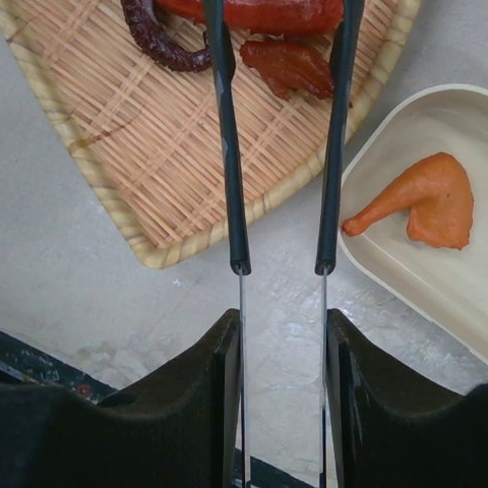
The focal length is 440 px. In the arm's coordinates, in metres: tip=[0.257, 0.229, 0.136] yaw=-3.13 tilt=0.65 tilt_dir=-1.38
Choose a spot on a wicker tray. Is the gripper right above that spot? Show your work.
Wicker tray: pixel (130, 111)
Where the gripper would land: (313, 257)
Offset right in the picture ≈ -0.101 m
Offset up in the picture ≈ 0.085 m
Picture right, in the arm's axes = (cos(yaw), sin(yaw)) = (cos(-3.13), sin(-3.13)) = (-1.000, -0.012)
Picture up, in the arm's axes = (-sin(yaw), cos(yaw)) = (0.012, -1.000)
Move = offset right × picture right + offset up × picture up = -0.101 × (-1.000, -0.012) + 0.085 × (0.012, -1.000) = (0.102, -0.084) m
Goal = tip + move = (0.257, 0.229) + (0.102, -0.084) = (0.359, 0.145) m
Distance to move = √(0.102² + (-0.084)²) = 0.132 m
Lined up (within 0.02 m)? 0.132 ≥ 0.02, so no
